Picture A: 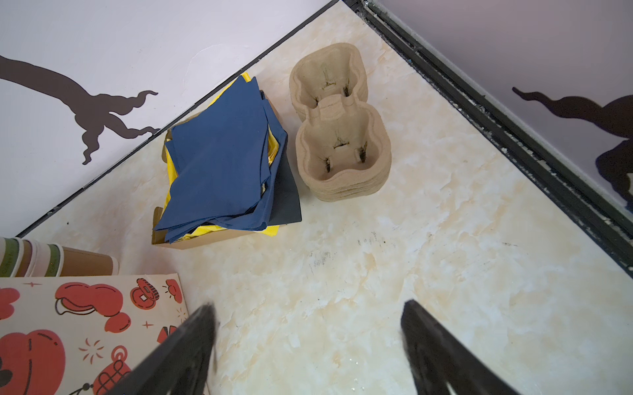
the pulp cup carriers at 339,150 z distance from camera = 30.2 cm.
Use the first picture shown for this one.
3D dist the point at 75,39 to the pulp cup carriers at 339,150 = 49.6 cm.
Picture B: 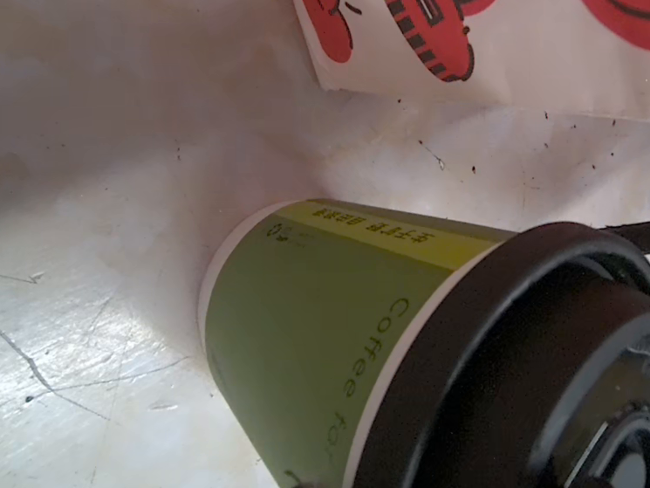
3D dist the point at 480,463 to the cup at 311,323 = 5.2 cm.
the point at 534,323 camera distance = 9.5 cm.
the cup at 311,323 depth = 13.1 cm.
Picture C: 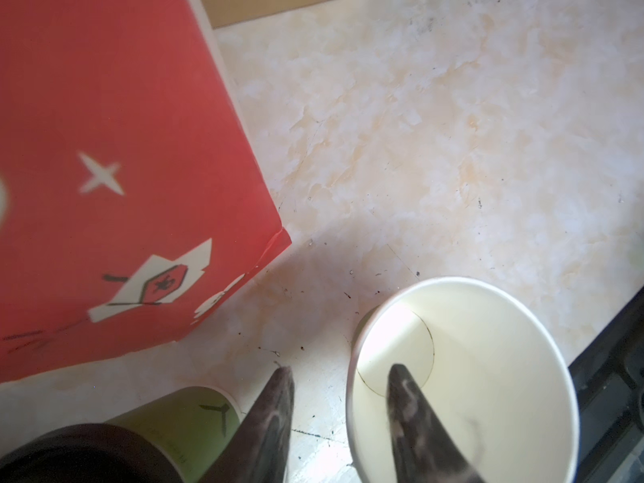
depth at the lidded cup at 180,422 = 13.7 cm.
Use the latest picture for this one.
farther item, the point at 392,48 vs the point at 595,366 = The point at 392,48.
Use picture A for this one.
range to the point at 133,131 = 53.4 cm.
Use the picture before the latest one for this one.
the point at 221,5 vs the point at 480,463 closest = The point at 480,463.
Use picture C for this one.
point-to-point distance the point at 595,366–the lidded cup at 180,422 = 28.8 cm.
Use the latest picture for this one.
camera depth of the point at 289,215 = 22.6 cm.
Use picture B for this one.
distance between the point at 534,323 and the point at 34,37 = 12.8 cm.
